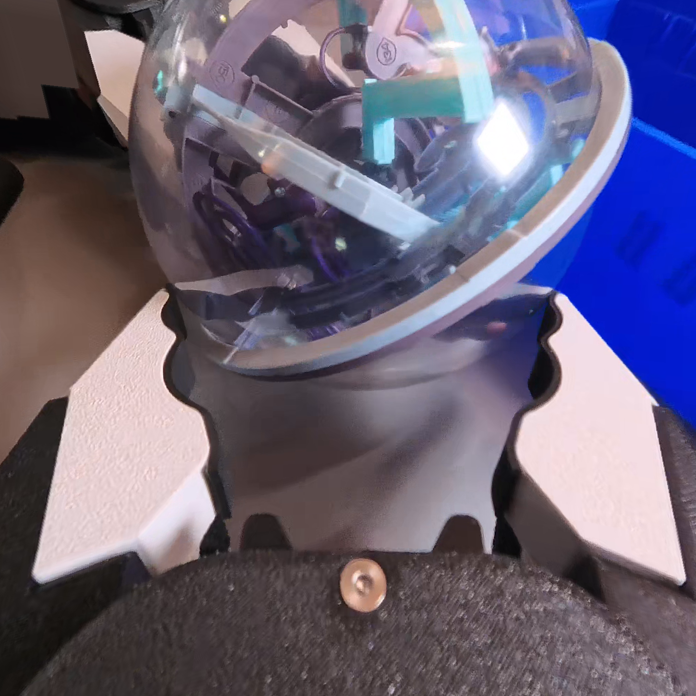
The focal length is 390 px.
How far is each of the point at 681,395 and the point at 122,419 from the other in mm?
210

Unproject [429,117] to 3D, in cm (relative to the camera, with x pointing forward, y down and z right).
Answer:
(7.9, -5.1, 1.8)

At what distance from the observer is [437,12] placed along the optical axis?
7.6 cm

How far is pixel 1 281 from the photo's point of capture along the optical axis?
23.4 cm

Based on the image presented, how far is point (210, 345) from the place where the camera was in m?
0.111

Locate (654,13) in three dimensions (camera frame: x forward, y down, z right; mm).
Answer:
(249, -244, 223)

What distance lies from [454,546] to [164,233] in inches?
3.99

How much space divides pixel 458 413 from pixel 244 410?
0.323 ft

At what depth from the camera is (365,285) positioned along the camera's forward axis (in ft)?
0.278

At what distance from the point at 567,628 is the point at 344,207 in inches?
2.99

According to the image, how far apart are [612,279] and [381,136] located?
144 millimetres

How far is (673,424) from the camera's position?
0.248ft

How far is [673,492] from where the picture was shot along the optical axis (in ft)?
0.212

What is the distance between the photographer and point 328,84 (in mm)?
82

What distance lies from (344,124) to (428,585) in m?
0.086

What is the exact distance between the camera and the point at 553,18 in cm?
8.4

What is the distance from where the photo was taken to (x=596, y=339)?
3.83 inches

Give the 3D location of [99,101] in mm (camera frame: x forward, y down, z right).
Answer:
(169, -112, -111)
